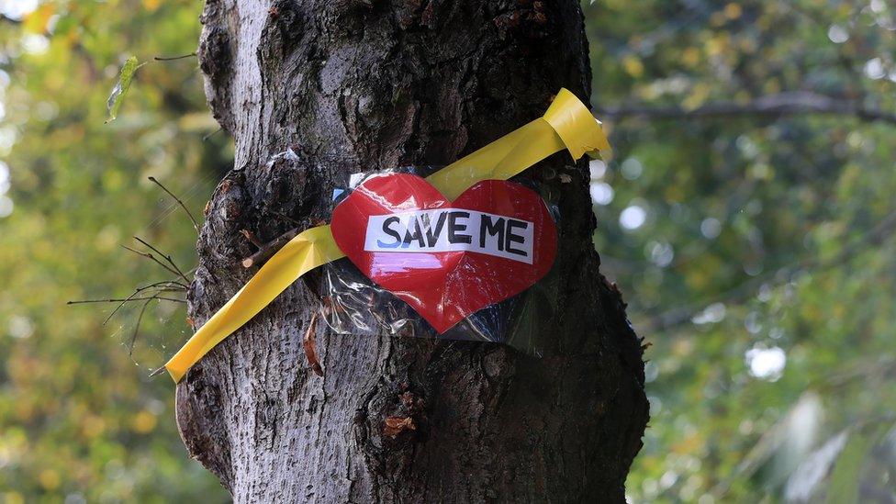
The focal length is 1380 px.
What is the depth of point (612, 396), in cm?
175.5
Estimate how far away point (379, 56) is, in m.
1.702
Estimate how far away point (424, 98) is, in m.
1.693
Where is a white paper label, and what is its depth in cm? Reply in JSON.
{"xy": [451, 234], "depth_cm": 164.8}
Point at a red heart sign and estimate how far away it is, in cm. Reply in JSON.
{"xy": [446, 243], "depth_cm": 164.7}
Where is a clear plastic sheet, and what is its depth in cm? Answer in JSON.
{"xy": [404, 321], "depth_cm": 164.8}
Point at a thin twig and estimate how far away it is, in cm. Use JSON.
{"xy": [125, 300], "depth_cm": 188.6}
